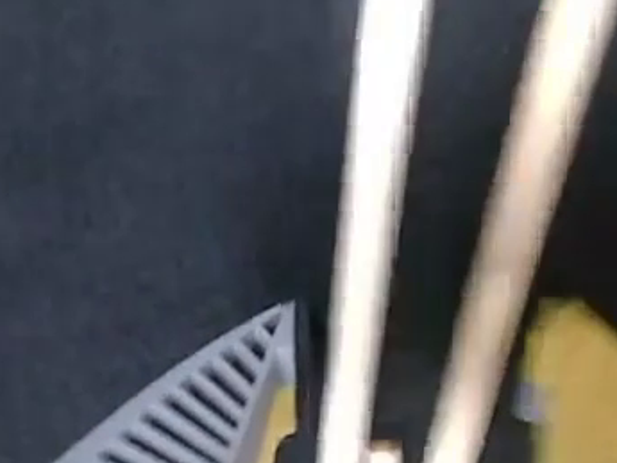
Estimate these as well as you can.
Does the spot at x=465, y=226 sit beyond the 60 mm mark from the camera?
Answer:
yes
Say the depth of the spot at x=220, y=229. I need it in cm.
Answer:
10.1 cm
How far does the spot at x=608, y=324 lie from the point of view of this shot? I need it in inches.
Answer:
4.2 in
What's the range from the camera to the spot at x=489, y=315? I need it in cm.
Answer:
10.7 cm
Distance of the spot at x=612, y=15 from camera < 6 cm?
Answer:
no
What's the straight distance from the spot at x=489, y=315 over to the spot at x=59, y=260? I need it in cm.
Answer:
5.6 cm
